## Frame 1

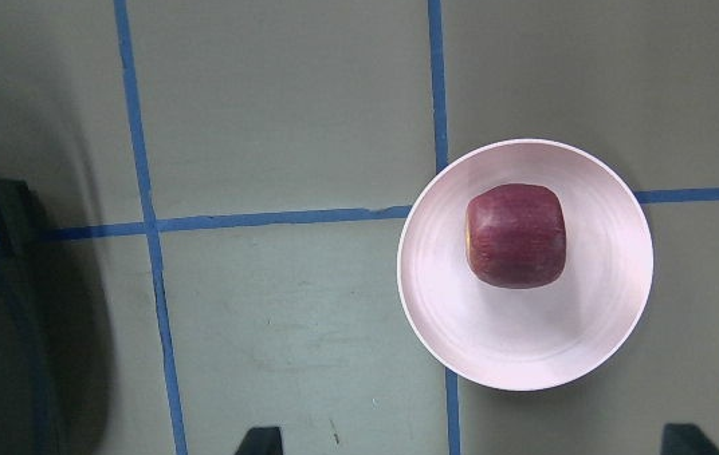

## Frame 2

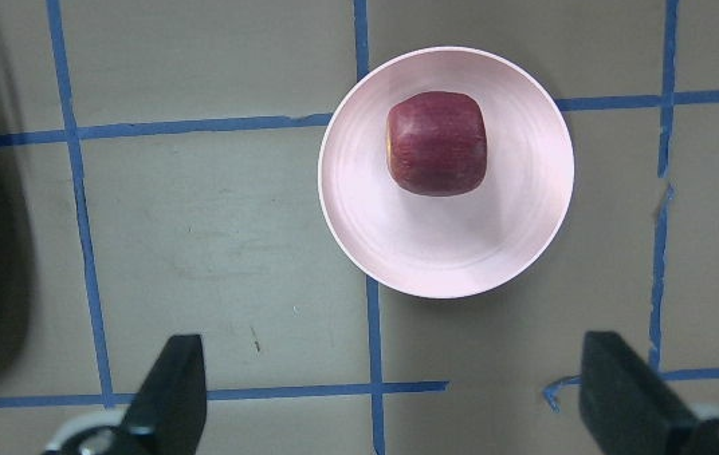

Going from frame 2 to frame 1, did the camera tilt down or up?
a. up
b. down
a
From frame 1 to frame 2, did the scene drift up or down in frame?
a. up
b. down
a
